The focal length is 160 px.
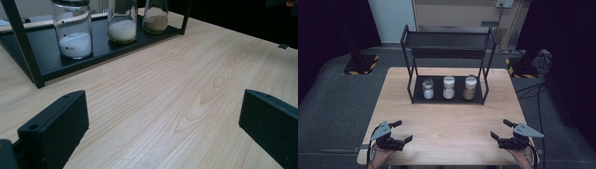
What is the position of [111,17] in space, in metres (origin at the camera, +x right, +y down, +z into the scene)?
(-0.080, -0.144, 0.345)

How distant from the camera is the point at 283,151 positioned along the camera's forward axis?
2.69 inches

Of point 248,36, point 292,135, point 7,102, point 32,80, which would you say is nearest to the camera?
point 292,135

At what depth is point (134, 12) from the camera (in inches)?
13.80

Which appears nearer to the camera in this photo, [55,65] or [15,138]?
[15,138]

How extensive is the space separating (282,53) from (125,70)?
51.2 centimetres

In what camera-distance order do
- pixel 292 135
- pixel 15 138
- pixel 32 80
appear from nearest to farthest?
pixel 292 135 → pixel 15 138 → pixel 32 80

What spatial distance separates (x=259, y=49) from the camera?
51.5 cm

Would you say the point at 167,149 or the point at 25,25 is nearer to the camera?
the point at 167,149

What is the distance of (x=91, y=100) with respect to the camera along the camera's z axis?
0.738ft

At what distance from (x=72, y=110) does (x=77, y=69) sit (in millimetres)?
229

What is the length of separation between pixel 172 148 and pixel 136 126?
0.050 meters

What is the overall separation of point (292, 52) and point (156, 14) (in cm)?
46.6

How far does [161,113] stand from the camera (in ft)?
0.728

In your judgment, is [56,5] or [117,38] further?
[117,38]

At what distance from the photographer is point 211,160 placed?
0.172 meters

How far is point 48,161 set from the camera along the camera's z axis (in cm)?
5.9

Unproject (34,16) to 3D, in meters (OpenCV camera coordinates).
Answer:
(-0.950, -0.561, 1.312)

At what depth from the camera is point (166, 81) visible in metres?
0.291

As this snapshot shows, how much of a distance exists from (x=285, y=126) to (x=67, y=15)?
0.292 m

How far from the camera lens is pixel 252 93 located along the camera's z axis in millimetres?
83

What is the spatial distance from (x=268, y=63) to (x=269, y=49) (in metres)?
0.125

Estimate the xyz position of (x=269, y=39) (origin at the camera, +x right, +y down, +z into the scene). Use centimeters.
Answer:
(46.3, -17.2, 62.2)
